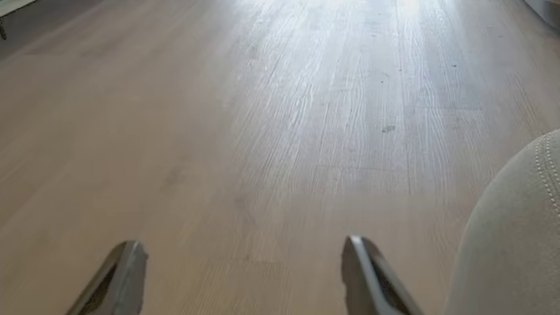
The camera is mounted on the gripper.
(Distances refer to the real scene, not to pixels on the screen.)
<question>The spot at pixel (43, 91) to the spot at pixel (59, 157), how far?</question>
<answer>41 cm</answer>
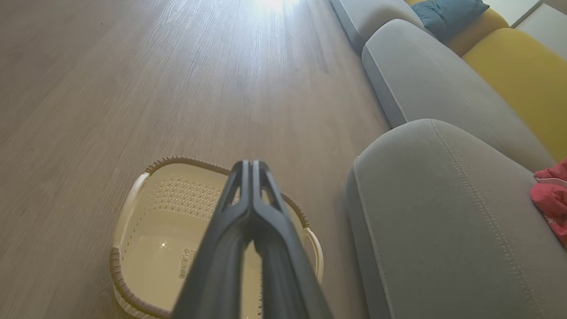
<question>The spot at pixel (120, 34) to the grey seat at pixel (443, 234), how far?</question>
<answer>94 cm</answer>
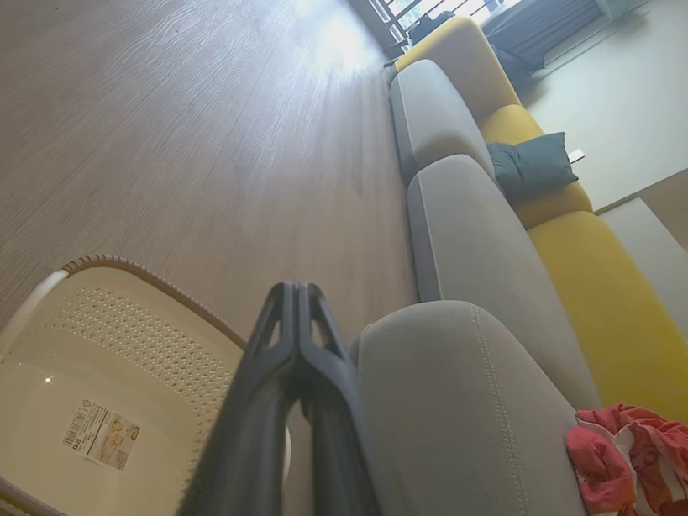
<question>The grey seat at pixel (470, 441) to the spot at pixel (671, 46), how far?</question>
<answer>301 cm</answer>
